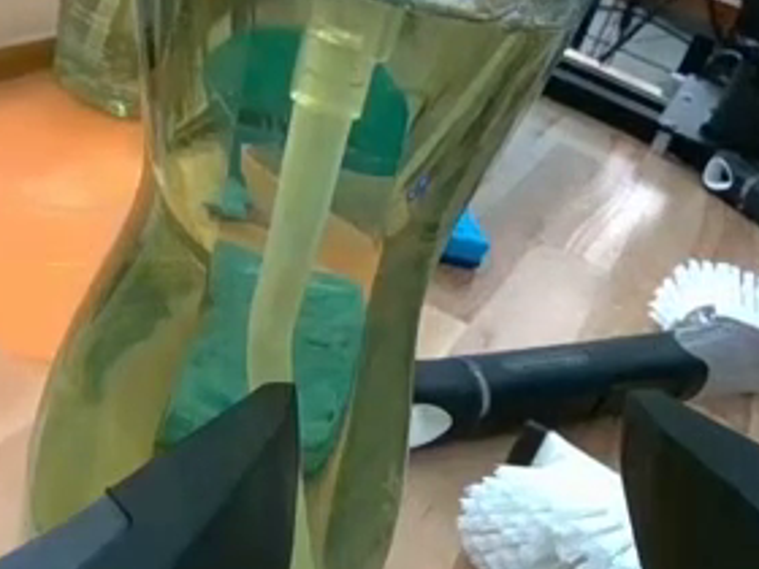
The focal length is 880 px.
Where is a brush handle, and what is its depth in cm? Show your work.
Pixel: (559, 383)
Endpoints: (551, 347), (562, 422)
Apparent span = sqrt((562 - 551)^2 + (422 - 347)^2) = 76 px
True span: about 3.0 cm
Distance = focal length * true span / apparent span = 880 * 3.0 / 76 = 34.7 cm
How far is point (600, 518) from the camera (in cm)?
27.7
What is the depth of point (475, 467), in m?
0.322
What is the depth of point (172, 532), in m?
0.068
